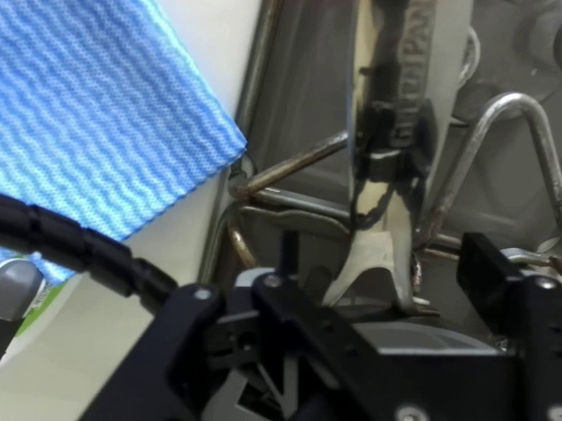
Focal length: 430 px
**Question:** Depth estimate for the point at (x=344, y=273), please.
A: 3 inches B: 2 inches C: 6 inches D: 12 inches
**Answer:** C

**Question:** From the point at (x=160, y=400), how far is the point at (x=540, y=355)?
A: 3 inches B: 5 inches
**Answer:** A

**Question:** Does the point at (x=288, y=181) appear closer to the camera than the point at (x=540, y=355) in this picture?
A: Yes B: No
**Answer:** B

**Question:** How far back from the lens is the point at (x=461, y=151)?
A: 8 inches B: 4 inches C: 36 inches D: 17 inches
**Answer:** A

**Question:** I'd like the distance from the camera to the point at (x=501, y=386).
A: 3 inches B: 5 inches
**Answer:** A

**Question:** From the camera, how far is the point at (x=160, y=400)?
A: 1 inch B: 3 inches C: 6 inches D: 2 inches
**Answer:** B

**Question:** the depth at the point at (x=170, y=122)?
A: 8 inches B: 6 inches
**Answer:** A

